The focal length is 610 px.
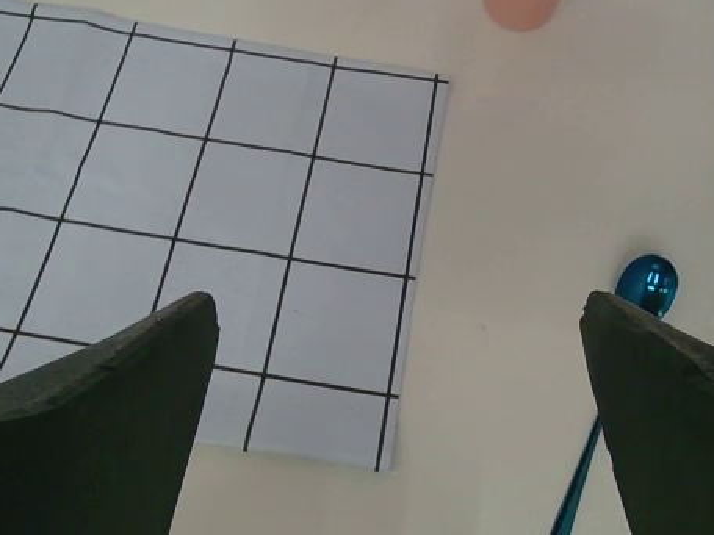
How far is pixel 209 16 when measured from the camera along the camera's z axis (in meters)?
0.504

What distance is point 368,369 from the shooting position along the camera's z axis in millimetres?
412

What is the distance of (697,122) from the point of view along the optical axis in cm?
47.2

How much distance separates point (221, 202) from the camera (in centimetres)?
45.1

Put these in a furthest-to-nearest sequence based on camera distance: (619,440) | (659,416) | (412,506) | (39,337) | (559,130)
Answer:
(559,130) > (39,337) > (412,506) > (619,440) > (659,416)

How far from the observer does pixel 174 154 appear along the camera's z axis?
0.464 metres

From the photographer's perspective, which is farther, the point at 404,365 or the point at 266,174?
the point at 266,174

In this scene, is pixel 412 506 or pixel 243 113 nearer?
pixel 412 506

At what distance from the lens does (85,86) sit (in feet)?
1.583

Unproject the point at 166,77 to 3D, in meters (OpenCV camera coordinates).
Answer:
(-0.149, -0.150, 0.485)

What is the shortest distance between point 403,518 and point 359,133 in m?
0.273

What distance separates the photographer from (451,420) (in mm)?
403

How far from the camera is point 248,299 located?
428 mm

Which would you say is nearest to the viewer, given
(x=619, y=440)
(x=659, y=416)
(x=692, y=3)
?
(x=659, y=416)

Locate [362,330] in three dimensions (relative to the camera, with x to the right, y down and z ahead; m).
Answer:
(0.004, 0.043, 0.421)

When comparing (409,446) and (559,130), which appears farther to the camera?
(559,130)

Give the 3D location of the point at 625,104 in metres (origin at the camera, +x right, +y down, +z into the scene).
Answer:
(0.220, -0.134, 0.477)

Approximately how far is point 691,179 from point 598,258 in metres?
0.108

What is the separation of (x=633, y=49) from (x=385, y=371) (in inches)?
13.56

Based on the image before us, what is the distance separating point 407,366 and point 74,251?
0.804 ft

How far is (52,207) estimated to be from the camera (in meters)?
0.451

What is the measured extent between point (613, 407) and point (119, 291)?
0.373 m

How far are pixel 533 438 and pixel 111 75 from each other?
0.413 meters
